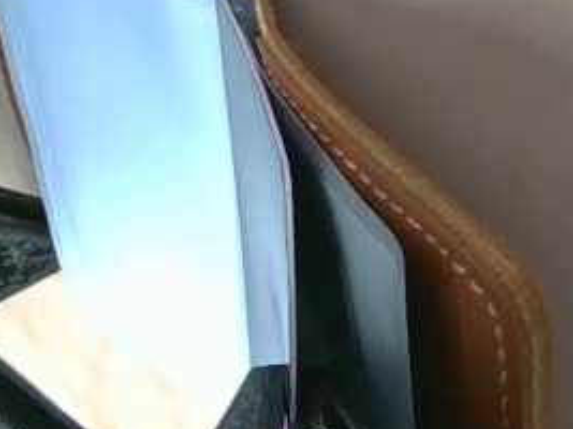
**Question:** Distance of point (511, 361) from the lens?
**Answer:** 4.5 in

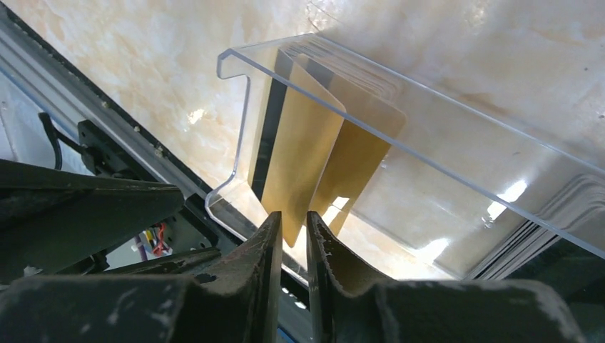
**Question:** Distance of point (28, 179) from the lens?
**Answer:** 3.6 in

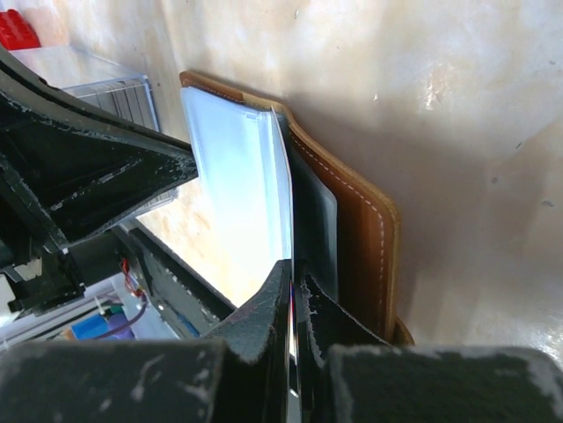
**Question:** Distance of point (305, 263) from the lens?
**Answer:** 5.3 in

